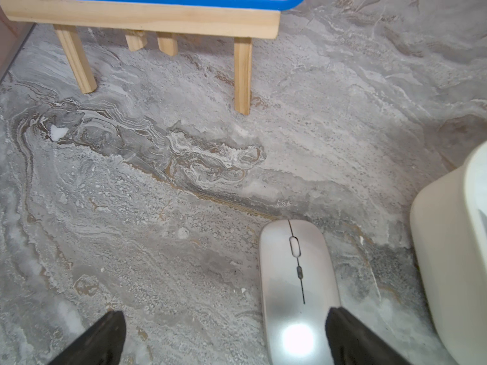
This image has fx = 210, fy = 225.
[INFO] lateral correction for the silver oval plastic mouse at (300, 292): Right.
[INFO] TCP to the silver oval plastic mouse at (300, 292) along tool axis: 0.045 metres.
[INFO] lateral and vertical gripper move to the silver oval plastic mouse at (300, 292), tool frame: 0.053 metres to the right; 0.039 metres down.
